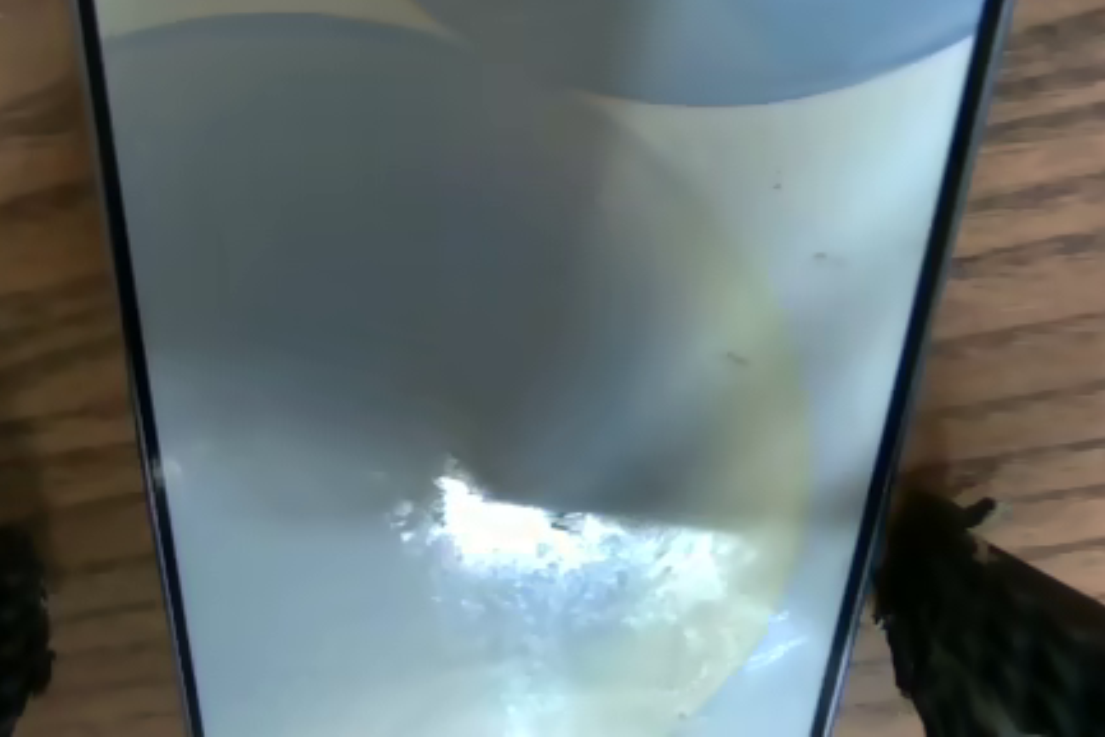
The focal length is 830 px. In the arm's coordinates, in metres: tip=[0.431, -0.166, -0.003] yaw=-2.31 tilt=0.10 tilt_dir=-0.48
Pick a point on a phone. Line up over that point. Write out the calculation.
Phone: pixel (516, 279)
Where the gripper would land: (435, 572)
Gap right in the picture ~ 0.007 m
Gap up in the picture ~ 0.039 m
Picture right, in the arm's axes = (cos(yaw), sin(yaw)) = (cos(-2.31), sin(-2.31)) = (-0.674, -0.739)
Picture up, in the arm's axes = (-sin(yaw), cos(yaw)) = (0.739, -0.674)
Move = gap right * picture right + gap up * picture up = 0.007 * (-0.674, -0.739) + 0.039 * (0.739, -0.674) = (0.024, -0.031) m
Target = tip + move = (0.431, -0.166) + (0.024, -0.031) = (0.455, -0.197) m
Length of the move = sqrt(0.024**2 + (-0.031)**2) = 0.039 m
Lined up to begin with (within 0.02 m)? 0.039 >= 0.02, so no
